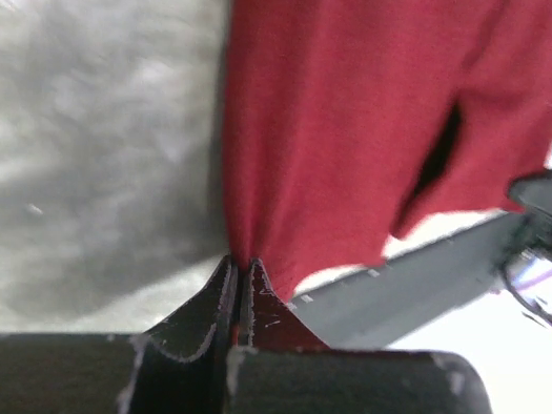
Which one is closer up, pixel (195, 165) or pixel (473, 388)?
Closer: pixel (473, 388)
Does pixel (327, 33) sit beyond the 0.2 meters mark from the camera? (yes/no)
No.
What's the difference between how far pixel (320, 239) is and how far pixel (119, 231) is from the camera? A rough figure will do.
Pixel (320, 239) sits 0.06 meters further back.
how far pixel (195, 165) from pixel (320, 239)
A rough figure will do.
I get 0.07 meters.
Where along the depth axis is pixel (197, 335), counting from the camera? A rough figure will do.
Its depth is about 0.08 meters.
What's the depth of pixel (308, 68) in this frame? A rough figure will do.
Roughly 0.12 meters from the viewpoint.
